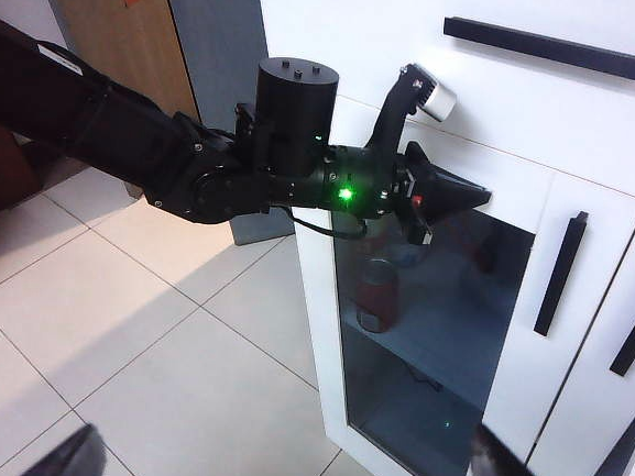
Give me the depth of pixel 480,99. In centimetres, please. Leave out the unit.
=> 40.1
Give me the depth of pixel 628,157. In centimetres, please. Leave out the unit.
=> 35.1
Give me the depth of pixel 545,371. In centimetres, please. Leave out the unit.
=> 54.6
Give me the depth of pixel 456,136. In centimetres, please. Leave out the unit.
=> 43.9
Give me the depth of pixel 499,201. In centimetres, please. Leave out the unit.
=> 45.1
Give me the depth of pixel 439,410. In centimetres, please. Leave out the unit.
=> 77.1
